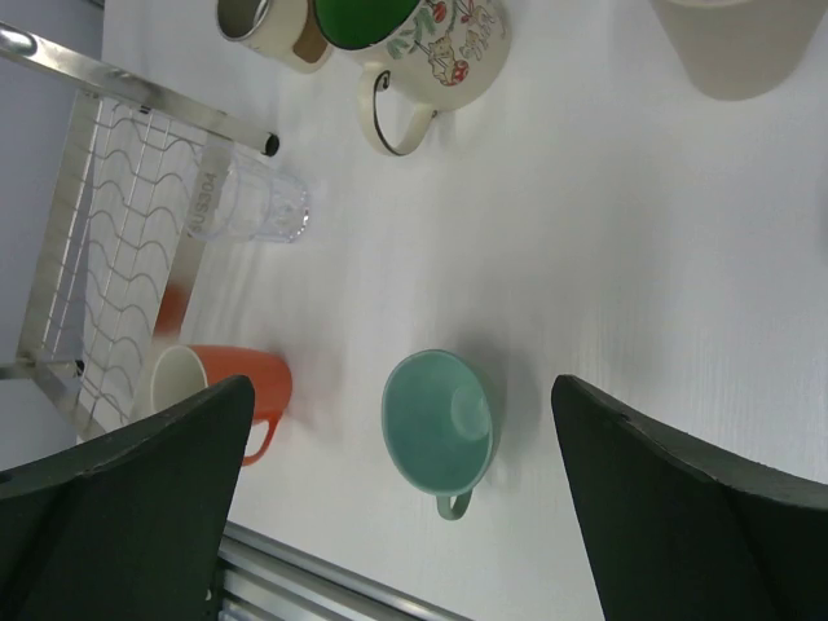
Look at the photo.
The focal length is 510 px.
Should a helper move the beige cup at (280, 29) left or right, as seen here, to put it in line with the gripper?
Right
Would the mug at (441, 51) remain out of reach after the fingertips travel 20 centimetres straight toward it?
Yes
